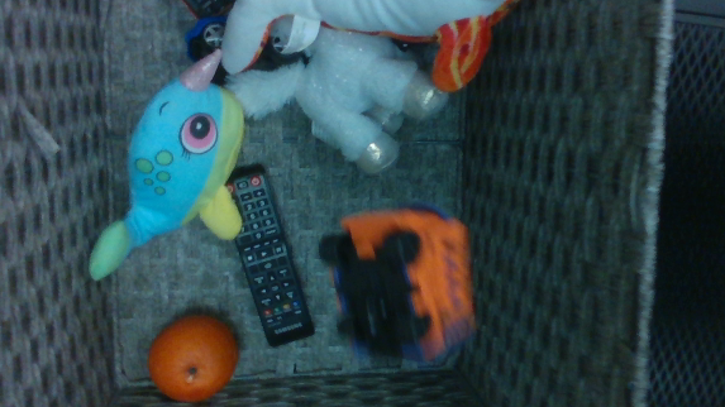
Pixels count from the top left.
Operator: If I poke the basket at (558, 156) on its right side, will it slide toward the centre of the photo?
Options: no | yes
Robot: yes
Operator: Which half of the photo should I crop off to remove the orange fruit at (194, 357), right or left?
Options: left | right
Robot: left
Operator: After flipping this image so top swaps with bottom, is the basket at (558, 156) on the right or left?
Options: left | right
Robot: right
